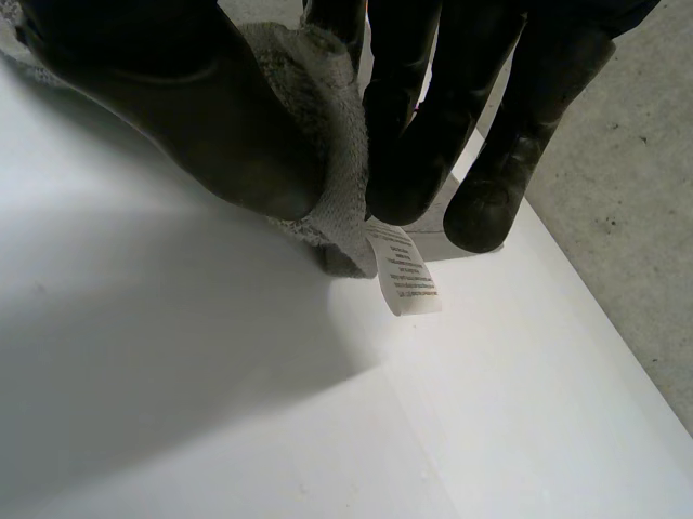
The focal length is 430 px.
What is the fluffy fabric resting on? A white surface
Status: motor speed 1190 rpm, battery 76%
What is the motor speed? The motor speed is 1190 rpm.
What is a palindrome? A palindrome is a word or phrase that reads the same forwards and backwards.
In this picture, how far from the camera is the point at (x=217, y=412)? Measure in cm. 13.2 cm
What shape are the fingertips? Rounded
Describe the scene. Dark, smooth gripper fingers reach in from the top of the view around a fluffy piece of fabric with a printed tag. Below is a smooth white surface with a soft shadow across it. A speckled grey surface shows on the right.
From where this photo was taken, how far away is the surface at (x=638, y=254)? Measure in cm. 58.4 cm
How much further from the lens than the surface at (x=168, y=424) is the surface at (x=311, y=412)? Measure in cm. 3.6 cm
